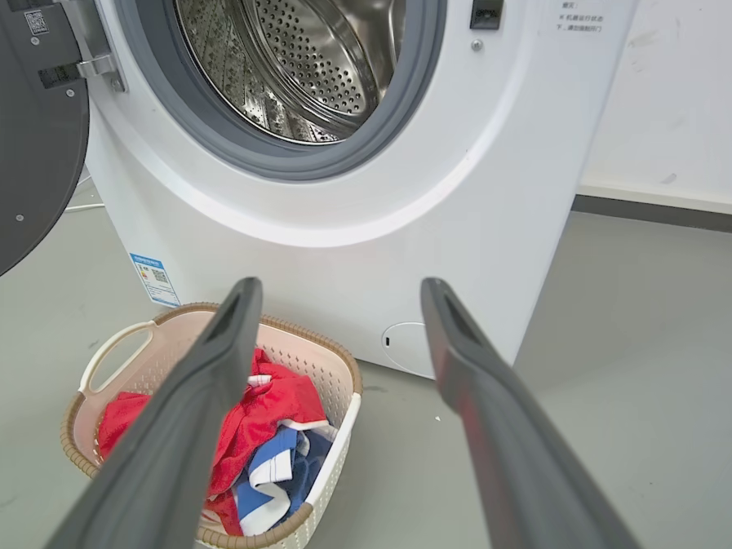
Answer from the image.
Question: Give the depth of the metal hinge @ 88,26 relative to the camera. I need it in centimetres.
Answer: 40.4 centimetres.

Question: Would the steel drum @ 304,50 be farther from the viewpoint than the spot at pixel 543,221?
Answer: Yes.

Question: what is distance between the steel drum @ 304,50 and the spot at pixel 508,188
I need it in centimetres.
Answer: 53.9 centimetres.

Question: What is the depth value of the spot at pixel 120,399? I need it in centimetres.
Answer: 46.4 centimetres.

Question: Quick one: depth of the spot at pixel 353,453? I need it in centimetres.
Answer: 54.0 centimetres.

Question: How far does the camera sit from the spot at pixel 508,188? I need it in centimetres.
Answer: 37.2 centimetres.

Question: how far away is the spot at pixel 345,543 from the camera in this shot
I need it in centimetres.
Answer: 45.8 centimetres.

